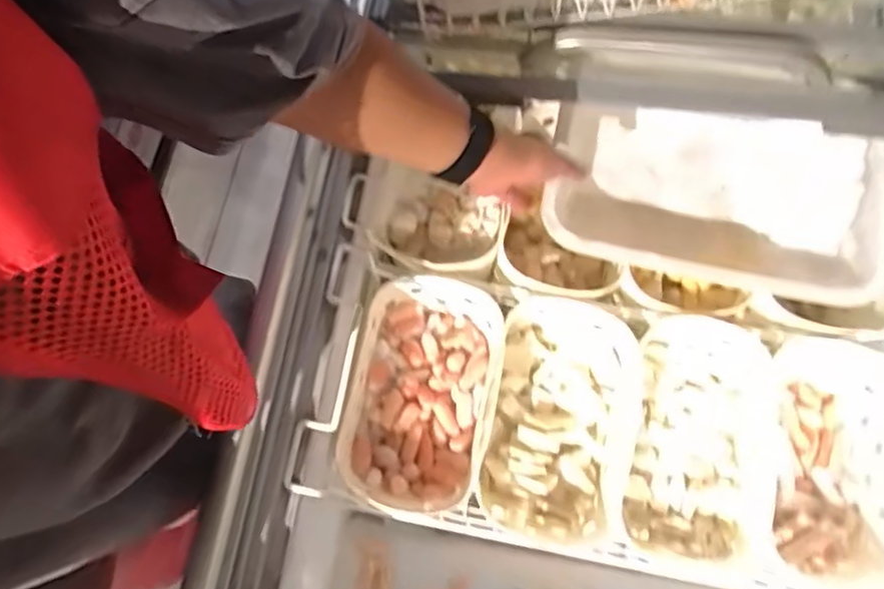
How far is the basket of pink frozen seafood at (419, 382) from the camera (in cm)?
75.7
